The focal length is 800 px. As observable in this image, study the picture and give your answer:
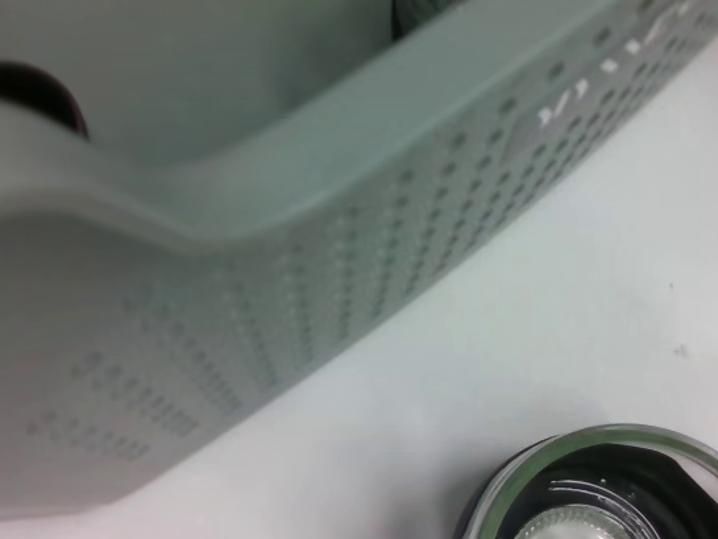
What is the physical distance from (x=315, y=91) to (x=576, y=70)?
0.137 m

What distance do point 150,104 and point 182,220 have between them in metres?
0.199

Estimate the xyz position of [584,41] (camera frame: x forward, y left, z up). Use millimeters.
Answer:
(125, -35, 35)

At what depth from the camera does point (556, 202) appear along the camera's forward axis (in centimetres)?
25.6

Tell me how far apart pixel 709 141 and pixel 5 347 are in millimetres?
243

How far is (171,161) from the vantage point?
253 millimetres

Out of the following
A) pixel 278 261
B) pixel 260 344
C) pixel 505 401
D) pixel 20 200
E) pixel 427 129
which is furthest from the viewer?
pixel 505 401

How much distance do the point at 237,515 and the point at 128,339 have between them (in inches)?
5.39

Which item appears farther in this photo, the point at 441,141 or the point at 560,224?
the point at 560,224

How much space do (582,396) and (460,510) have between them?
0.163 feet

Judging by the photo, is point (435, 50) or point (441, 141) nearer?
point (435, 50)

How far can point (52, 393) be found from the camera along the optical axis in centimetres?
10.1

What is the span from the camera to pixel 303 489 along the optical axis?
22.7 centimetres

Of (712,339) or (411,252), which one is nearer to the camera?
(411,252)

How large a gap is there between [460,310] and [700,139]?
10.0cm

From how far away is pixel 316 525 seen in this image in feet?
0.735

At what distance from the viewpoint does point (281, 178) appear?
82 millimetres

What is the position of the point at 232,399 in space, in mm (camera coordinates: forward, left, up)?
(182, 29, -30)

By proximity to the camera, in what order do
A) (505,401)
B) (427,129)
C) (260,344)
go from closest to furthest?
(427,129) → (260,344) → (505,401)

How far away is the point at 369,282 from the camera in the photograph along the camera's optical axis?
16.6cm

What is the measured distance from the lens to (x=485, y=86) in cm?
8.7

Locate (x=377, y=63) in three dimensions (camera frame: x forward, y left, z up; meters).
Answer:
(0.087, -0.002, 0.022)

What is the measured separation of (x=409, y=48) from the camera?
0.287 ft
